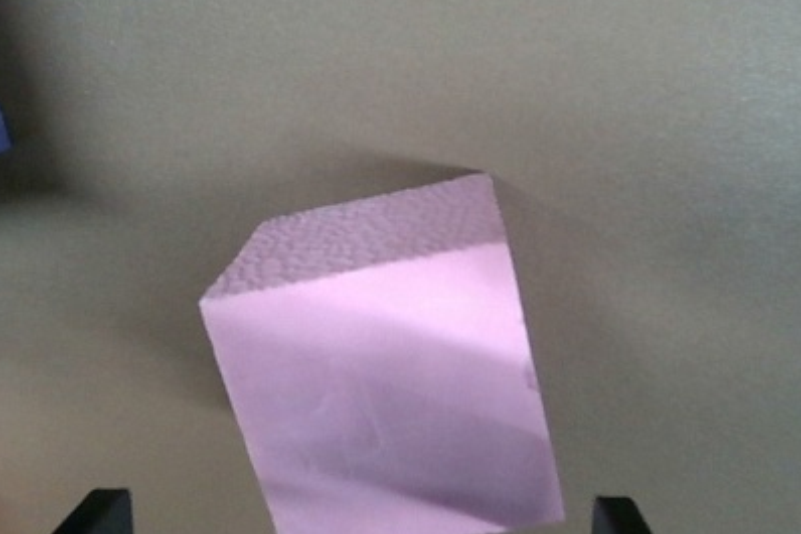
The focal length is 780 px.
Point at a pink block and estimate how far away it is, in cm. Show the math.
Pixel: (363, 321)
Endpoints: (234, 409), (529, 345)
Span in pixels = sqrt((529 - 234)^2 + (409 - 345)^2) = 302 px
Physical span ≈ 6.0 cm
Depth = focal length * physical span / span in pixels = 780 * 6.0 / 302 = 15.5 cm
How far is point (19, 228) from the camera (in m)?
0.21
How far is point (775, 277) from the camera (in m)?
0.20
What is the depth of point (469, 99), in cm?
19.5
